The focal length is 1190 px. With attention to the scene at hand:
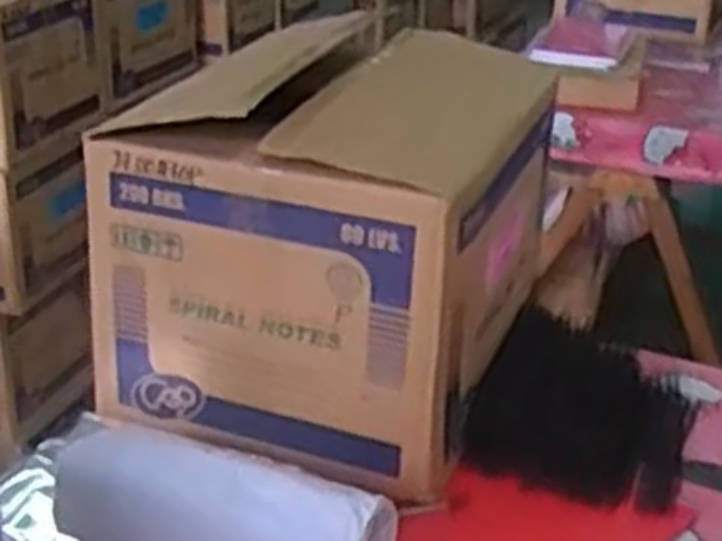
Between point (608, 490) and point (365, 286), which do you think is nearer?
point (365, 286)

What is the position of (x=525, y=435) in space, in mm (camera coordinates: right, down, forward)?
(159, 162, 1197)

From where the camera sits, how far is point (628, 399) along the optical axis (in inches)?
49.10

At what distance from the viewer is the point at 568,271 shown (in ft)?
9.15

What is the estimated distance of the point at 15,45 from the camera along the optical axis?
7.525 feet

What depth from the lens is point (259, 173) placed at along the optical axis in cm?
101.0

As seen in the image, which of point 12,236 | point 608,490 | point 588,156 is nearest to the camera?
point 608,490

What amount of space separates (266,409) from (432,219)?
0.27 metres

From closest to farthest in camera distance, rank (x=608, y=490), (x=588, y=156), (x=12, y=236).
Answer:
(x=608, y=490) → (x=588, y=156) → (x=12, y=236)

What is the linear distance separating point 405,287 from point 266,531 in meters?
0.23

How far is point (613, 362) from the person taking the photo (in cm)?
128.7

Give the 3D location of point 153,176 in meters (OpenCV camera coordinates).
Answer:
(-0.185, -0.084, 1.050)

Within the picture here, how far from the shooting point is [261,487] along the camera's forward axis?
0.94 meters

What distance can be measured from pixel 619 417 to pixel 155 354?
1.533 feet

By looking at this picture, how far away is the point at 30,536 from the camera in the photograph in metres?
1.00

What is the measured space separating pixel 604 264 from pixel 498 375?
1.58 metres

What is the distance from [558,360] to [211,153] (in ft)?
1.49

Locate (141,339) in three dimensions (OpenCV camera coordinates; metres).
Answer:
(-0.217, 0.068, 1.167)

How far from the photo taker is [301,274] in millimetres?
1038

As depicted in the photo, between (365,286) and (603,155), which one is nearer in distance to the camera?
(365,286)

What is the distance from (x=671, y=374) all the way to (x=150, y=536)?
24.41 inches

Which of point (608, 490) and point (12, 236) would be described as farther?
point (12, 236)

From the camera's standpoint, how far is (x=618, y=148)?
2.29 m
